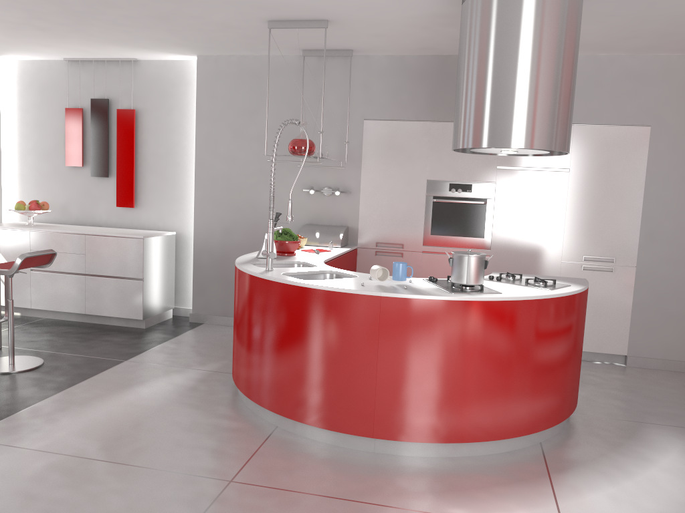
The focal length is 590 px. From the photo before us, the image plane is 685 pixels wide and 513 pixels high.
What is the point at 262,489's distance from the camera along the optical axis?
2745 mm

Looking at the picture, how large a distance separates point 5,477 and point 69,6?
126 inches

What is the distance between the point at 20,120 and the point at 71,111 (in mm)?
687

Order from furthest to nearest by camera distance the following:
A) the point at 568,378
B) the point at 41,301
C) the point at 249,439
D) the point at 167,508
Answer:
the point at 41,301
the point at 568,378
the point at 249,439
the point at 167,508

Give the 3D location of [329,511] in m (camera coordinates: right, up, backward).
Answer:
(-0.06, -1.11, -2.58)

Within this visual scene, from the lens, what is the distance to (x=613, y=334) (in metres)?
5.10

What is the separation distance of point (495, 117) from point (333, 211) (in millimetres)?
2606

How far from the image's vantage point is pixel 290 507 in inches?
102

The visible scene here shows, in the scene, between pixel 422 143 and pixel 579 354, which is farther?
pixel 422 143

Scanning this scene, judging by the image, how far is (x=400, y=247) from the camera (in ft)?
17.8

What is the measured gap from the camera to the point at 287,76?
18.0 feet

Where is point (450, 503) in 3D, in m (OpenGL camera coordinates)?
(0.49, -1.13, -2.69)

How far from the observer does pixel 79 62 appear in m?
6.16

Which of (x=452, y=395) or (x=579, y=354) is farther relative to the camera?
(x=579, y=354)

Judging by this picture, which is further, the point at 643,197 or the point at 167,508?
the point at 643,197

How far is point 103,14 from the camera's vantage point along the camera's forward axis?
4397mm

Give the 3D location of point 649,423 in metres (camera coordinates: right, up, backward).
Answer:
(1.96, -1.07, -3.80)

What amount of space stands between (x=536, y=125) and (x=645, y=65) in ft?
8.13

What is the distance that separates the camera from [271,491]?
273 centimetres

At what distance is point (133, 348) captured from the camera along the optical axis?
4925 mm

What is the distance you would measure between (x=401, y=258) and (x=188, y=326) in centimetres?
216

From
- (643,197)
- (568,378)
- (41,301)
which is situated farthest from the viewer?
(41,301)

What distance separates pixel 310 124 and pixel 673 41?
298 centimetres
